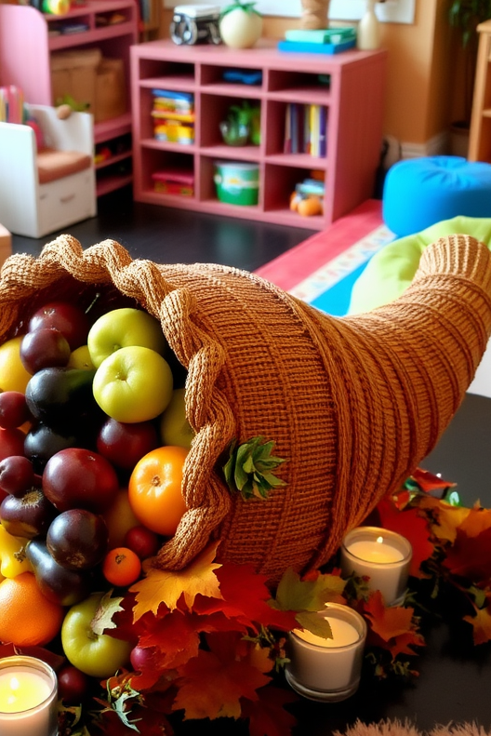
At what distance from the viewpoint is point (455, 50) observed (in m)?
5.24

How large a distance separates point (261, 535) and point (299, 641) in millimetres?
120

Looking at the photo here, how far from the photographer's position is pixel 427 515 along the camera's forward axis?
1.17 m

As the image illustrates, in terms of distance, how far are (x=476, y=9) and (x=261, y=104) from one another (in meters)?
1.11

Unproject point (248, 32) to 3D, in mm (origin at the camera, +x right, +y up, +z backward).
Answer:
(13, 1504, -4803)

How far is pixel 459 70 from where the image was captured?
5343 millimetres

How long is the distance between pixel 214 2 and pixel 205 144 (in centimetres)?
88

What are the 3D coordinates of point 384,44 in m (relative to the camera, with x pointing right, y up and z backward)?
(0.64, 1.49, -4.98)

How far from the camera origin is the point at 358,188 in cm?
488

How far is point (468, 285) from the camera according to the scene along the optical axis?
1086mm

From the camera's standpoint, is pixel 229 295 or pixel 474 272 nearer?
pixel 229 295

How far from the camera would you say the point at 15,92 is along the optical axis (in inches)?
175

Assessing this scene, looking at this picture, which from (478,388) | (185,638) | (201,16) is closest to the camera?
(185,638)

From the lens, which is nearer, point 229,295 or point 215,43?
point 229,295

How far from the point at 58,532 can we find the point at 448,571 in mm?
466

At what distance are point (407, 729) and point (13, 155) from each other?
3.78 meters

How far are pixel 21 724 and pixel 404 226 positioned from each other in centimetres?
322

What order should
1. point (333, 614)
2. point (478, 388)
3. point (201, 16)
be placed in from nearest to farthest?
point (333, 614) < point (478, 388) < point (201, 16)

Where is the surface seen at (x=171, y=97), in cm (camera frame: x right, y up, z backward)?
(-34, 124, -490)

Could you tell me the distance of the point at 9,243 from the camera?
3.97m

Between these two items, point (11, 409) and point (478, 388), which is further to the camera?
point (478, 388)

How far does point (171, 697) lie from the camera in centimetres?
90

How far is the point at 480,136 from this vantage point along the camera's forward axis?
4.98 metres
